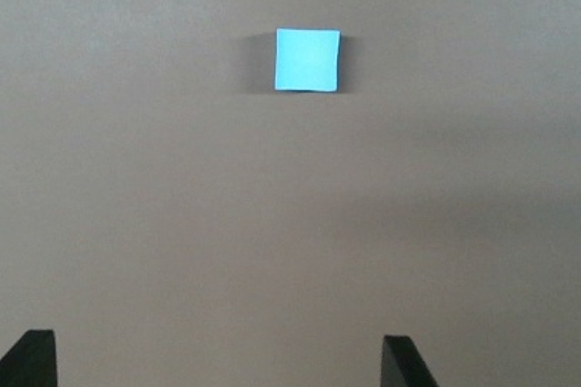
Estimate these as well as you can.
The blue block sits 16.4 inches from the gripper's fingertips.
